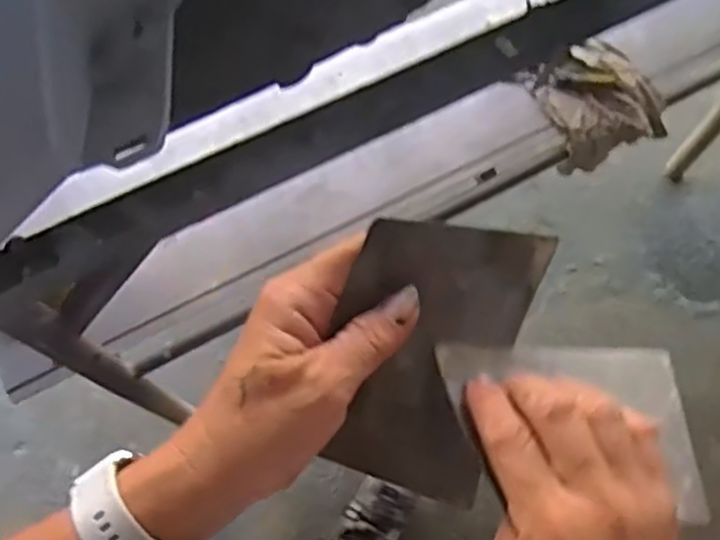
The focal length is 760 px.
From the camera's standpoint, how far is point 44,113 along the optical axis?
49.0 centimetres

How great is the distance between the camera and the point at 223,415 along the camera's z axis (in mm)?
323

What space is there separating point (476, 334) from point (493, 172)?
0.760m

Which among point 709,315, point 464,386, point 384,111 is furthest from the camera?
point 709,315

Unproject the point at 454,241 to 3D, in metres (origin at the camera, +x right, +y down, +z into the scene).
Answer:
(0.046, -0.012, 0.356)

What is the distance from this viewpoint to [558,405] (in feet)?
1.034

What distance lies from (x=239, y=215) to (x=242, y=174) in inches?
13.64

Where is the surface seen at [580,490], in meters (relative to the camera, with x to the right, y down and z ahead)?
(0.093, 0.092, 0.301)

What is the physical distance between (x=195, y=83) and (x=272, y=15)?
91 millimetres

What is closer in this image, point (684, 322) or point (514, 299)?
point (514, 299)

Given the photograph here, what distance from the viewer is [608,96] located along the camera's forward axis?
1.119m

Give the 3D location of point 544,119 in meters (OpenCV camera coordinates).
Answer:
(0.272, -0.213, 1.106)

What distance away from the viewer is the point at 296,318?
0.334 metres

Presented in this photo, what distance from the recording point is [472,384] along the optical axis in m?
0.359

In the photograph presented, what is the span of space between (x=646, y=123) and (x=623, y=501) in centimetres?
92.9

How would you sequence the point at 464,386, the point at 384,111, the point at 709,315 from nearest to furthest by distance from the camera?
the point at 464,386 → the point at 384,111 → the point at 709,315

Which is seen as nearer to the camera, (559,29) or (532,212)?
(559,29)

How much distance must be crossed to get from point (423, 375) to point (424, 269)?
0.178ft

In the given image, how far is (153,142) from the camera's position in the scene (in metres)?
0.530

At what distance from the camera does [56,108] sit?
1.638 ft

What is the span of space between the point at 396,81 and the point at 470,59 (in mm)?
76

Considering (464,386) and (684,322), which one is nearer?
(464,386)

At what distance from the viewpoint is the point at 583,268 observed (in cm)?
152.4
